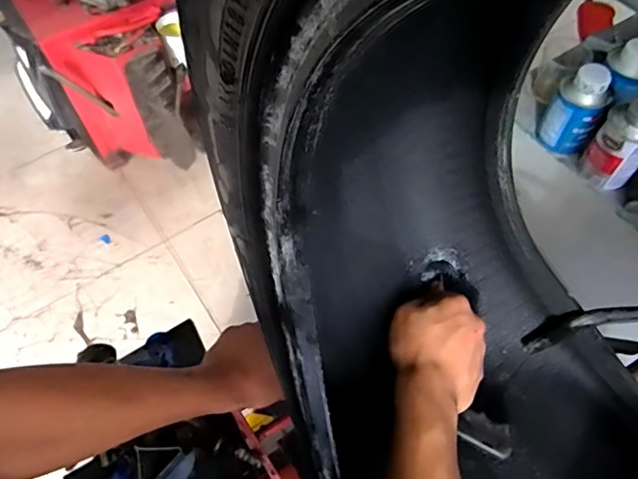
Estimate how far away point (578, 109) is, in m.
0.64
